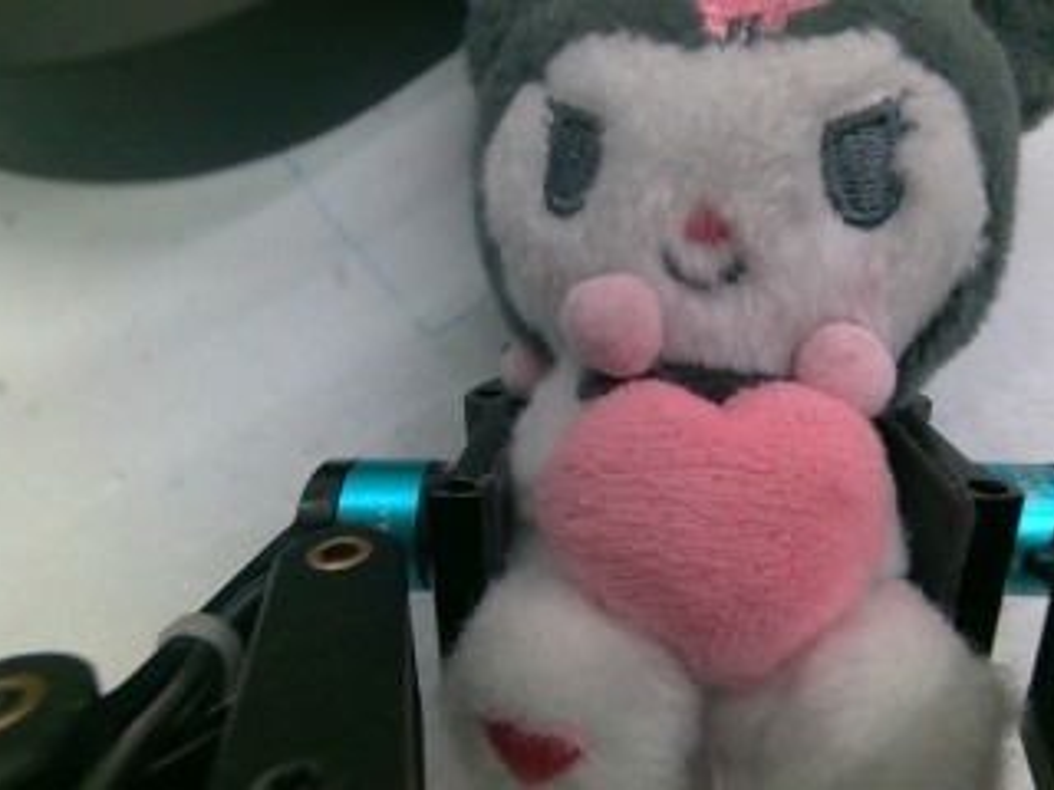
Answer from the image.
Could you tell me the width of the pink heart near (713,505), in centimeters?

About 2.3 cm across.

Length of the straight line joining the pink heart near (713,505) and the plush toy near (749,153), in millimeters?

It's about 28 mm.

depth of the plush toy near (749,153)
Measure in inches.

Looks like 2.2 in.

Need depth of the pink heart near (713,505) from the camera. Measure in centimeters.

It's roughly 4.8 cm from the lens.

